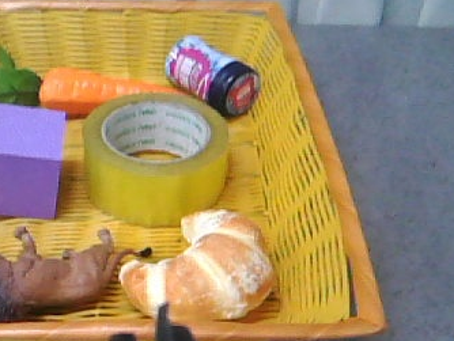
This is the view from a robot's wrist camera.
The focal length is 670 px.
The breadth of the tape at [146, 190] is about 10.2 cm.
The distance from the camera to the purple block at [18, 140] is 46.4 cm.
